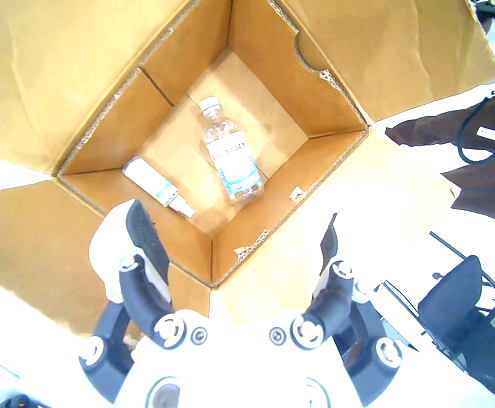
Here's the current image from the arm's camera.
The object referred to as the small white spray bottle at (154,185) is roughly 5.6 in long.
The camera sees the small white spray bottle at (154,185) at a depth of 12.5 in.
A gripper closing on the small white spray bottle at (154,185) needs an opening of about 1.5 in.
